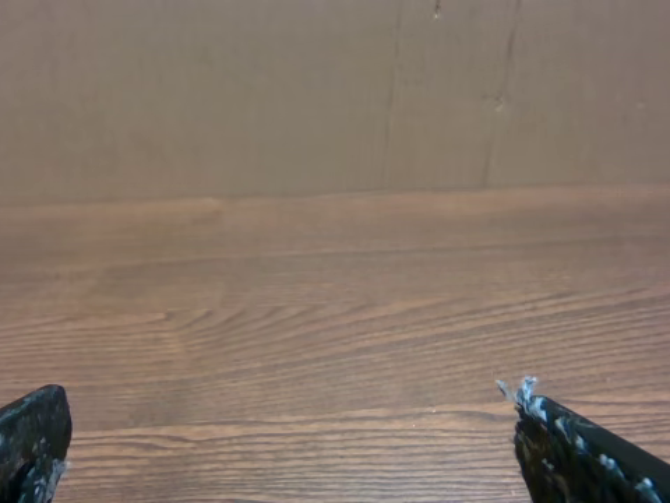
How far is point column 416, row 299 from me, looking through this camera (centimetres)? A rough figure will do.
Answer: 42 centimetres or so.
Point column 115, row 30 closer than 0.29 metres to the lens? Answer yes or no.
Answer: no
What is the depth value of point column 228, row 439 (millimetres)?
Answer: It's about 282 millimetres away.
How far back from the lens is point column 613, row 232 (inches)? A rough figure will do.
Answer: 21 inches from the camera.
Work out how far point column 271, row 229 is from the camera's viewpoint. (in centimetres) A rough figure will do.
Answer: Maybe 53 centimetres.
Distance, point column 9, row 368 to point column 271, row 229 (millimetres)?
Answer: Roughly 291 millimetres.
